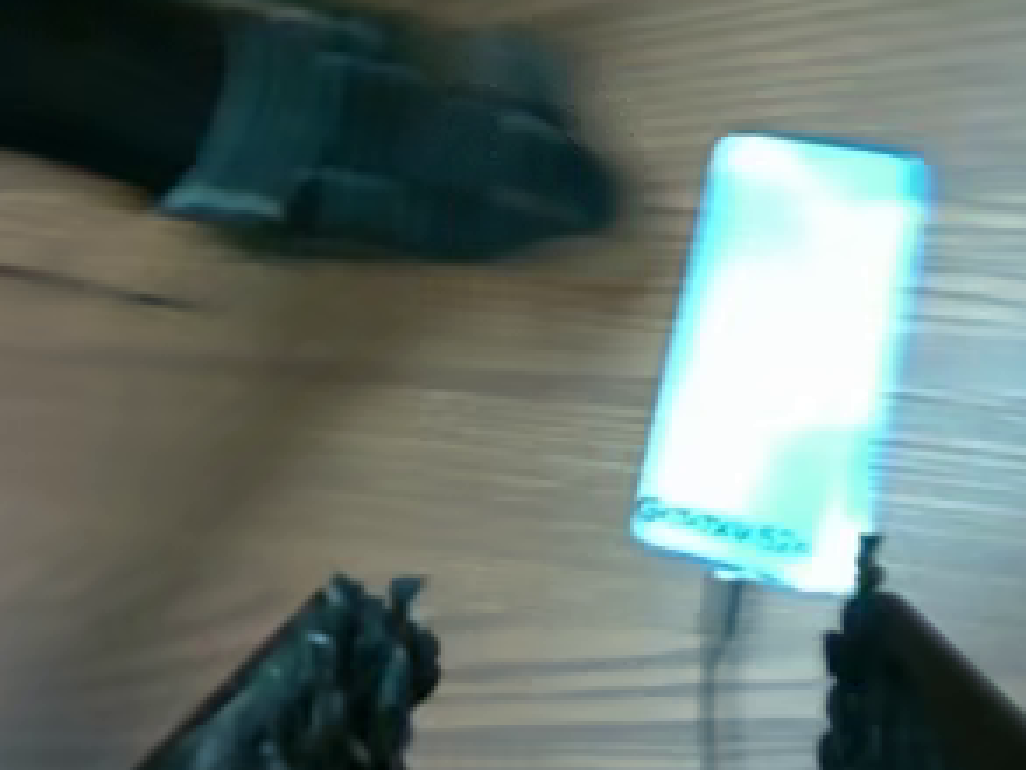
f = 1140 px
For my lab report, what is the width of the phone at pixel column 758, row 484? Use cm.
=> About 8.3 centimeters.
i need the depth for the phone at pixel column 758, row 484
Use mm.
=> About 405 millimeters.
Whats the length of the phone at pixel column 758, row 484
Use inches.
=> About 6.3 inches.
